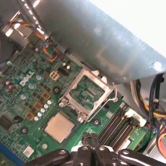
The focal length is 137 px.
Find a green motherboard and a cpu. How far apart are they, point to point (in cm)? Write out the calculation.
Green motherboard: at (14, 104), depth ~ 20.2 cm
Cpu: at (59, 127), depth ~ 19.3 cm
Offset across the image ~ 7.5 cm
Depth offset = 20.2 - 19.3 = 0.9 cm
Straight-line distance = sqrt(offset across the image**2 + depth offset**2) = sqrt(7.5**2 + 0.9**2) = 7.6 cm
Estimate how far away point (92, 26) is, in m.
0.089
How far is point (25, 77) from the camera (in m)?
0.205
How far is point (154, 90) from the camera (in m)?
0.215
